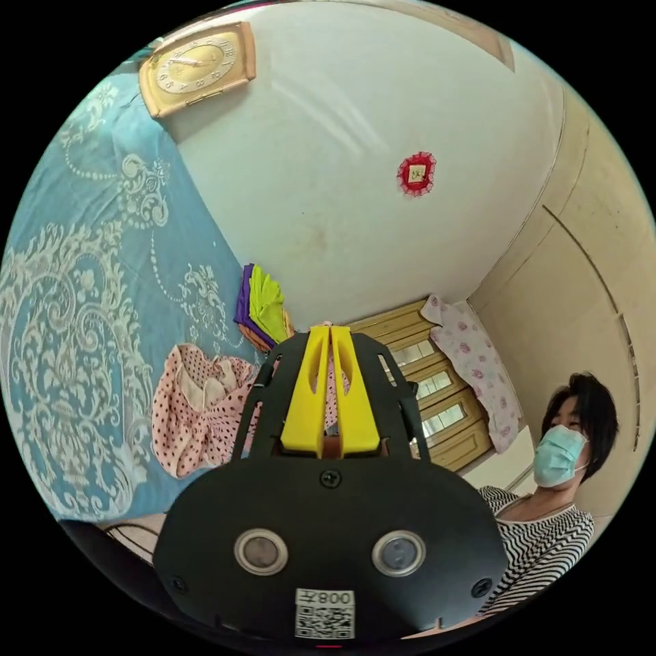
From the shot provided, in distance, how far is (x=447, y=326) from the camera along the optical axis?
2.004 meters

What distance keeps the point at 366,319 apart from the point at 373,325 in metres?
0.117

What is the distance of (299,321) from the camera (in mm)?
1889

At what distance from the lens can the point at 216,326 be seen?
2.016ft

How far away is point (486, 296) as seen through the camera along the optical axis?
2.253m

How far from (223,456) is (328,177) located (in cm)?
115.1

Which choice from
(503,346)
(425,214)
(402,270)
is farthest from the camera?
(503,346)

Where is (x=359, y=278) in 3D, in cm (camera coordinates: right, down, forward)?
(23.0, -47.5, 156.5)

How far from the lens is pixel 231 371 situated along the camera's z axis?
1.838 ft

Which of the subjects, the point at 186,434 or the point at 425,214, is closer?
the point at 186,434

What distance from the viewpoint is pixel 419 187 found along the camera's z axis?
0.876m

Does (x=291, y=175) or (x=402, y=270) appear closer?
(x=291, y=175)

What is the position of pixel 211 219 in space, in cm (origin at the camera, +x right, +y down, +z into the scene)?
(-56.1, -53.9, 69.2)

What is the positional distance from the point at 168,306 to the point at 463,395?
2.354m

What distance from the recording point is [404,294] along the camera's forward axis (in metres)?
2.037

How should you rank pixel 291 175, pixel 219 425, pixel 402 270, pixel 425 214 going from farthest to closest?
pixel 402 270, pixel 425 214, pixel 291 175, pixel 219 425

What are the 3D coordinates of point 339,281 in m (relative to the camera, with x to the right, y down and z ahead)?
(0.067, -0.434, 1.534)

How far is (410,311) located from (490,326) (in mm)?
1444

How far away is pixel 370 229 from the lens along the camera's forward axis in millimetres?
1115

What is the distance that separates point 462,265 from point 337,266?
4.885 feet

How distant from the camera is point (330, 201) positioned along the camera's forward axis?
2.849ft

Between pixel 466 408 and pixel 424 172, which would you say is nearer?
pixel 424 172

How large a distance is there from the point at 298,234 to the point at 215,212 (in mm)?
475
